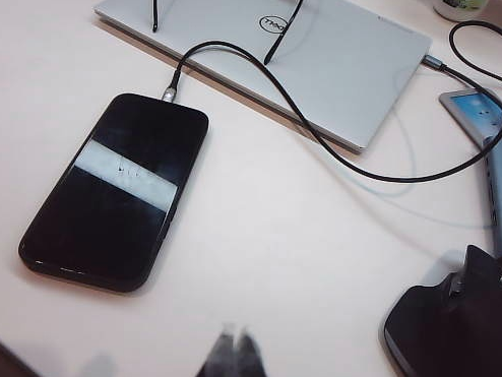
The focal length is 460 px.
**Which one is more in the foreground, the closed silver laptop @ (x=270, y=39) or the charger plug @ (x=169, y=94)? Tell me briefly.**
Should be the charger plug.

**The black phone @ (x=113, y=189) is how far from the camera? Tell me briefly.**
12.7in, roughly.

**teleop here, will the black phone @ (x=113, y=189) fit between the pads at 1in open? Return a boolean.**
False

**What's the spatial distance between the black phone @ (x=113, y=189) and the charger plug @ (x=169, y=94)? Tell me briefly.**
Just about 4.3in.

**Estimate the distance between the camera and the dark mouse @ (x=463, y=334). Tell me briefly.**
Somewhere near 10.4in.

